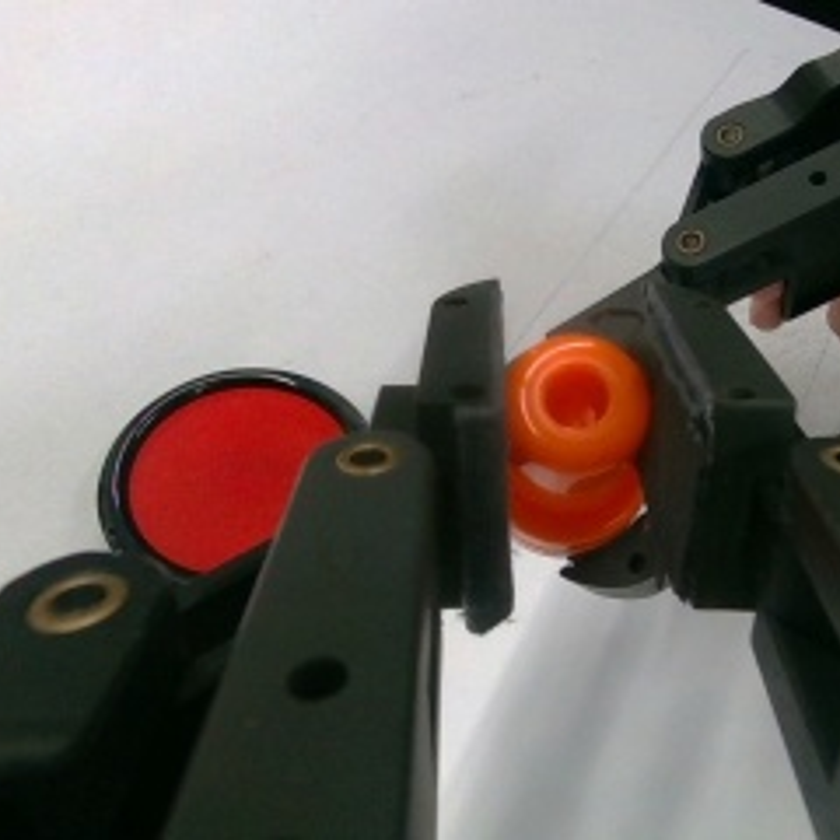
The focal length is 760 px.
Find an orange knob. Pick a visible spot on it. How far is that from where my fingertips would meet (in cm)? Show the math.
Where the fingertips would meet: pixel (551, 387), depth ≈ 10.8 cm
Orange knob: pixel (575, 383), depth ≈ 10.6 cm
Ahead = object depth − fingertip depth = 10.6 − 10.8 = -0.2 cm
Right of the fingertips ≈ 0.3 cm
Down from the fingertips ≈ -0.1 cm
Distance = √(ahead² + right² + down²) = √((-0.2)² + 0.3² + (-0.1)²) = 0.4 cm
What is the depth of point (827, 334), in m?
0.277
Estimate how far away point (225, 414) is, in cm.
20.1
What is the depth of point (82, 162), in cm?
26.3
